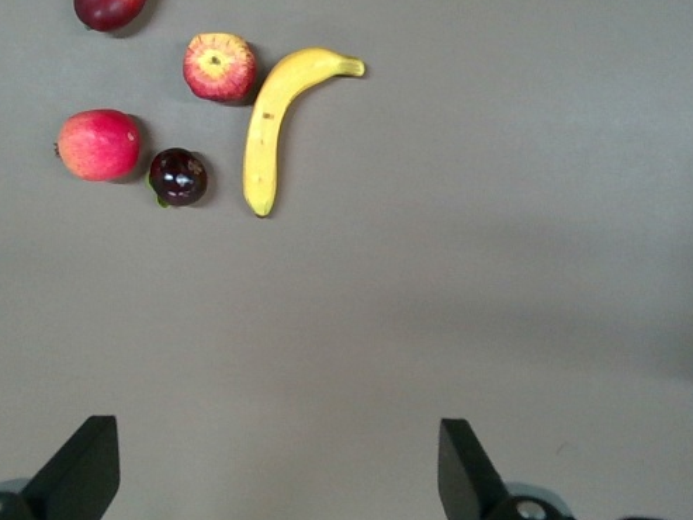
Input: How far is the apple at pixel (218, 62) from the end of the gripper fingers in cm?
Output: approximately 43.2 cm
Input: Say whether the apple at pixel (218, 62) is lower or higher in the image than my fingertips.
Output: higher
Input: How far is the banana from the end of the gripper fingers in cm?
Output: approximately 44.6 cm
